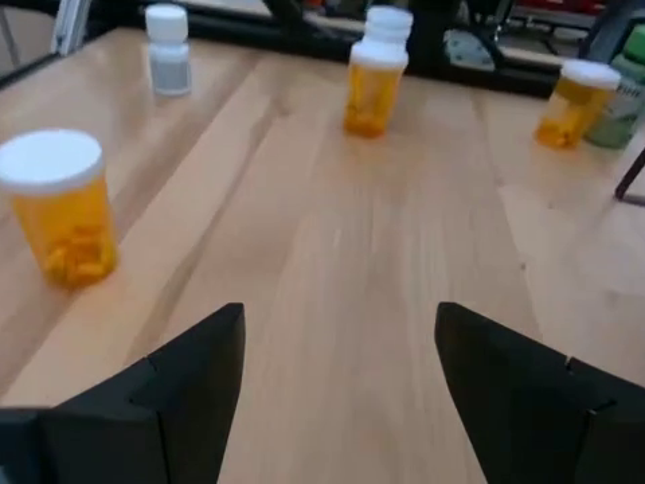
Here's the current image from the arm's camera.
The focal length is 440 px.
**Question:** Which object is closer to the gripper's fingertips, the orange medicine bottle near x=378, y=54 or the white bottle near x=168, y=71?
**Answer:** orange medicine bottle

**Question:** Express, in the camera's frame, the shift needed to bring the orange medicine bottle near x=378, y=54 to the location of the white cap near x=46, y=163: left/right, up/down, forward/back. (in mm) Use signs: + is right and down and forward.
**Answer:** (-168, 115, -159)

